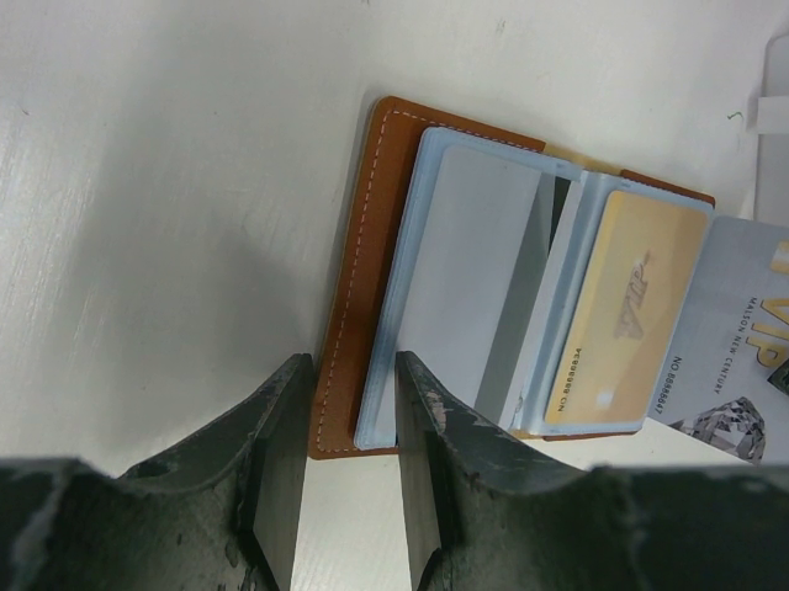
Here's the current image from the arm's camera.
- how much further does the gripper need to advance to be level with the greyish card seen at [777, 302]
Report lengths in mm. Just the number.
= 32
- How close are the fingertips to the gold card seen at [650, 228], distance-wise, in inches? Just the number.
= 4.5
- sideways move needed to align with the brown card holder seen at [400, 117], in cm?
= right by 1.3
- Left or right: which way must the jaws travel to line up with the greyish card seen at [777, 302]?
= right
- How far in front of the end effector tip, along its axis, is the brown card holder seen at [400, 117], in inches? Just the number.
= 1.5
